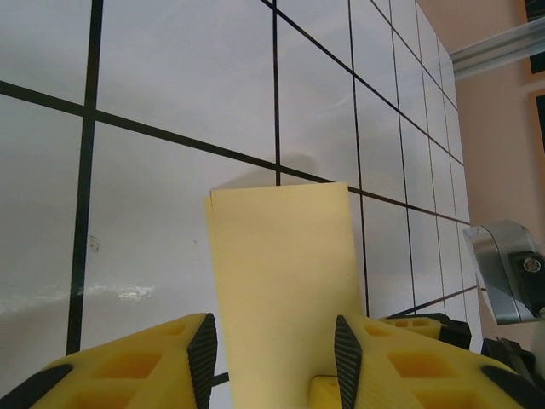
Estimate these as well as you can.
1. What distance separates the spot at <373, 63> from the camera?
Approximately 31.4 cm.
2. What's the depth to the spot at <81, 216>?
Approximately 10.8 cm.
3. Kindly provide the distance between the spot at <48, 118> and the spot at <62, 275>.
Approximately 4.9 cm.
